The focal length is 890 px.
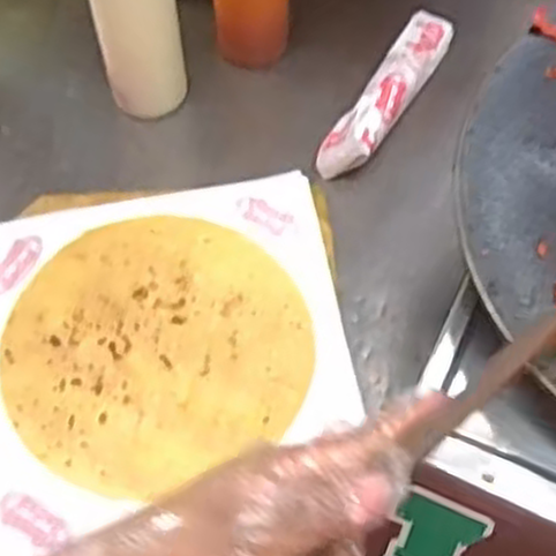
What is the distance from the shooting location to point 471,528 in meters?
0.476

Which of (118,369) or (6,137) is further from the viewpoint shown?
(6,137)

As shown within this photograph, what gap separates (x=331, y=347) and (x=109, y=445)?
0.540 feet

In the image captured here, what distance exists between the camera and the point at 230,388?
2.012 ft

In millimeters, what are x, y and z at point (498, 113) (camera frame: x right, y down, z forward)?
(132, -98, 526)

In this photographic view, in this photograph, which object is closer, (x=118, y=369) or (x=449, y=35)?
(x=118, y=369)

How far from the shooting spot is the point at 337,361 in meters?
0.621

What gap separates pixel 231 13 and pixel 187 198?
0.514ft

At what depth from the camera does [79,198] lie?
69.5cm

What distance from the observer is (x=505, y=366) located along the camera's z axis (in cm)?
39.7

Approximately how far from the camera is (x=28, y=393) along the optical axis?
24.21 inches

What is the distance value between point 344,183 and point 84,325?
22.5 cm

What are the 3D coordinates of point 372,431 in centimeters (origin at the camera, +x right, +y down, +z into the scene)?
(4.0, 6.6, 38.1)

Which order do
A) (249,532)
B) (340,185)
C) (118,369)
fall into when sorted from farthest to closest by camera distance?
1. (340,185)
2. (118,369)
3. (249,532)

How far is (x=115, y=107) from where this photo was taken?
2.443 feet

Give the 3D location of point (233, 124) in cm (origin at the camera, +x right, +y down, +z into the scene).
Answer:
(-3.7, -13.1, 76.1)

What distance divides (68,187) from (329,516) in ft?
1.493

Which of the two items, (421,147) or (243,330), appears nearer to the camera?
(243,330)

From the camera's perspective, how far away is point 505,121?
0.525 m

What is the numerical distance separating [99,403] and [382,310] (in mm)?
207

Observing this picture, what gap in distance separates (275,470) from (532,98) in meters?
0.297

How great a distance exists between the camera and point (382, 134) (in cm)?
68.2

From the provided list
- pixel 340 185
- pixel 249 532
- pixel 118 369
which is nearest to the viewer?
pixel 249 532
